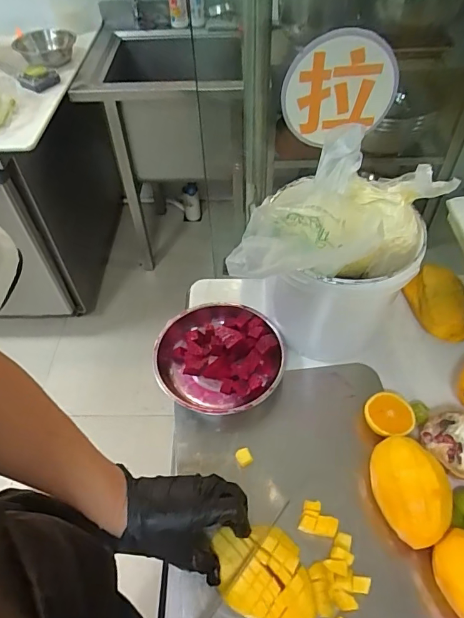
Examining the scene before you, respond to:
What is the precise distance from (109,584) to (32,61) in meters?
1.57

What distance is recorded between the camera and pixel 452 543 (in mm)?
454

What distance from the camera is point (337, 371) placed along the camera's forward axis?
2.095ft

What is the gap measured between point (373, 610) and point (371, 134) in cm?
144.0

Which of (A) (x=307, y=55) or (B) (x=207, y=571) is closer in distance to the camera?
(B) (x=207, y=571)

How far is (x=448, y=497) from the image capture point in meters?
0.47

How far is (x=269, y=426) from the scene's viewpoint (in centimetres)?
60.2

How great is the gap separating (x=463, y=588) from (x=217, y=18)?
197.7cm

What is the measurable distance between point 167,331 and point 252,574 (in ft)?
1.16

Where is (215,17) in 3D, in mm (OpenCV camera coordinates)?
(-67, -1174, 1751)

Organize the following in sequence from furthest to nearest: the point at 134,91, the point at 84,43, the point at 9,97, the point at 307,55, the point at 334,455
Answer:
the point at 84,43 > the point at 134,91 > the point at 9,97 > the point at 334,455 > the point at 307,55

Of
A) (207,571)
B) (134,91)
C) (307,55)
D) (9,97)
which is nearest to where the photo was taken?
(207,571)

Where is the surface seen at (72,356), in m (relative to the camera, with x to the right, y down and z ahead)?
(-0.660, 0.196, 1.804)

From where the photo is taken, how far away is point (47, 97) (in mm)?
1341

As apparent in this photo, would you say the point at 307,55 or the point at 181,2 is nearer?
the point at 307,55

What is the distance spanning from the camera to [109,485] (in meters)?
0.44

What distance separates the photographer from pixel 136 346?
69.27 inches

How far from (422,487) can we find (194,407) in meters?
0.29

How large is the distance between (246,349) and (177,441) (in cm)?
16.4

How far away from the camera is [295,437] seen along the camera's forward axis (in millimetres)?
587

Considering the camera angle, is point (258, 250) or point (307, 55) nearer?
point (258, 250)

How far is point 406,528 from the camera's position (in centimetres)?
47.3

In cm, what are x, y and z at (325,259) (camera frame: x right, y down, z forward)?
(9.1, -4.8, 42.2)
